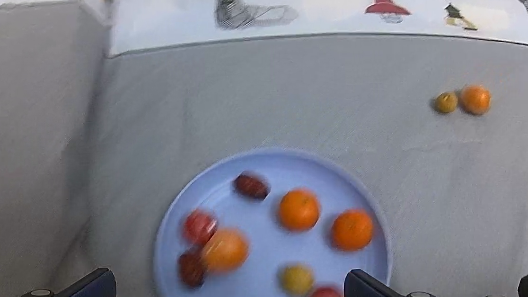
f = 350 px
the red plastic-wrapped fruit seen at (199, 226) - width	0.027 meters.
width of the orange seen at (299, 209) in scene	0.036 meters.
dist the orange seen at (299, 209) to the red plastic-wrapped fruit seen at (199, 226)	0.086 meters.
